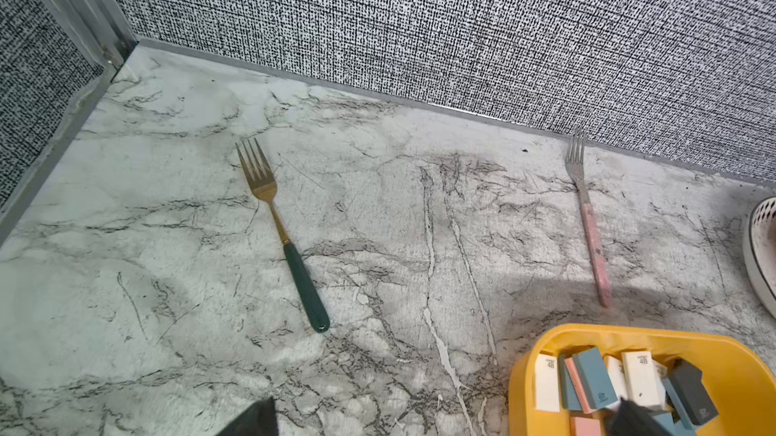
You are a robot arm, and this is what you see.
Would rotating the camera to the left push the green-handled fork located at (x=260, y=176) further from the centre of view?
No
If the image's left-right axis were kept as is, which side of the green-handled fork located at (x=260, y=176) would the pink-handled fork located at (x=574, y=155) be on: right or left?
Right
